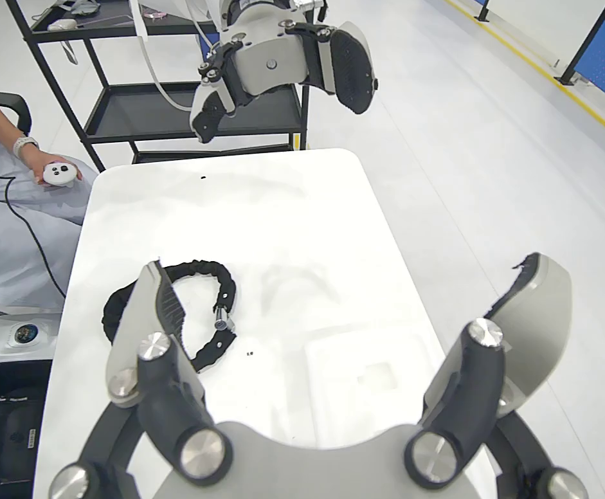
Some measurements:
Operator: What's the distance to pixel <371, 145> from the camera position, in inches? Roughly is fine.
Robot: around 65 in
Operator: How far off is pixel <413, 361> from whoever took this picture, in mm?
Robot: around 447 mm
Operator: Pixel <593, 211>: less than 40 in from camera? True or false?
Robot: false
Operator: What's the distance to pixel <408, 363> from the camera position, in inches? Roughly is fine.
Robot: around 18 in
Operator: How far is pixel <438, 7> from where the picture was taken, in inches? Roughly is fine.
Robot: around 118 in
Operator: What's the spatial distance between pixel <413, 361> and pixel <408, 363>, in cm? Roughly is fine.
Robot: around 1 cm
